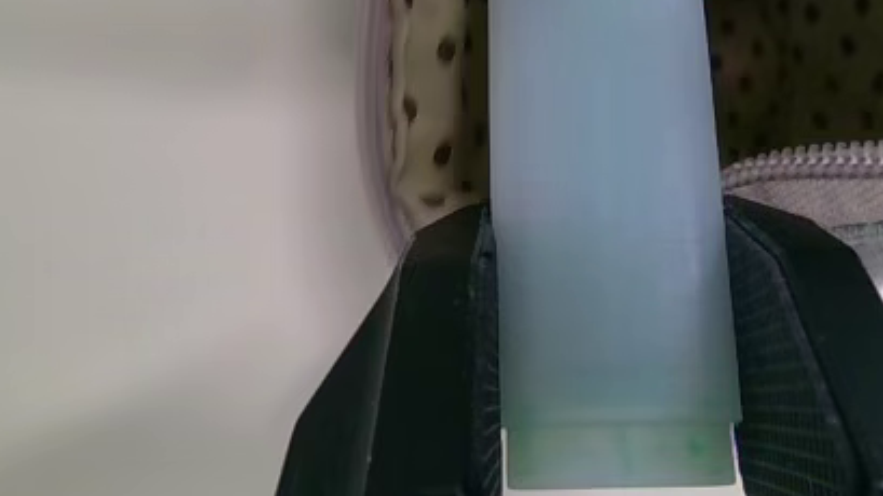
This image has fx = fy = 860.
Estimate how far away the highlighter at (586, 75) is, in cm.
9.5
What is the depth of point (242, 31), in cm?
14.4
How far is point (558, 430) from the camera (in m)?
0.08
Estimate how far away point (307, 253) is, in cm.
14.9
